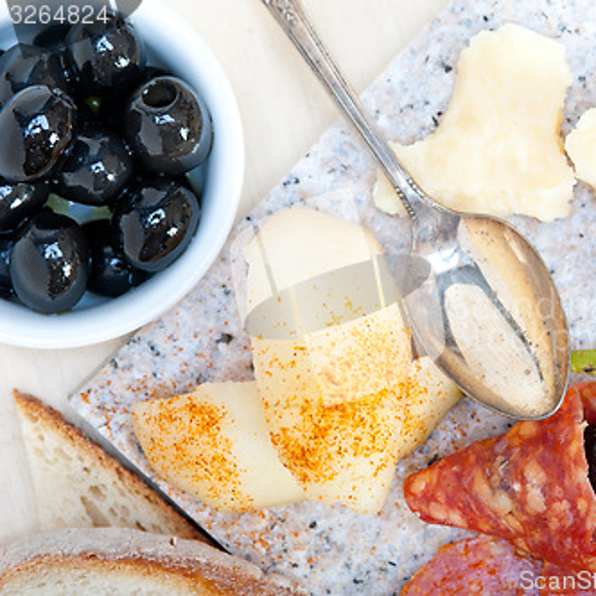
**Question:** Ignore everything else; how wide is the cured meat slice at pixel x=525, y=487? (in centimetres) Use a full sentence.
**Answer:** Edge to edge, the cured meat slice at pixel x=525, y=487 spans 4.2 cm.

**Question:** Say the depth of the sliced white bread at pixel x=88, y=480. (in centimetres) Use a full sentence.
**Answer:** In this image, the depth of the sliced white bread at pixel x=88, y=480 is roughly 31.8 cm.

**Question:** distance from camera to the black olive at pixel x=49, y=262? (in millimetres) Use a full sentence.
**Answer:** From where the picture was taken, the black olive at pixel x=49, y=262 is about 264 mm away.

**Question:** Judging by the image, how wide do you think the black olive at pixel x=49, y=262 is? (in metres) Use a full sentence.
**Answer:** From the image, the width of the black olive at pixel x=49, y=262 is estimated at 0.016 m.

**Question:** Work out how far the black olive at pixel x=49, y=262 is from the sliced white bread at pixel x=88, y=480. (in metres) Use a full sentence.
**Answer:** Measured in 3D, the distance from the black olive at pixel x=49, y=262 to the sliced white bread at pixel x=88, y=480 is 0.075 m.

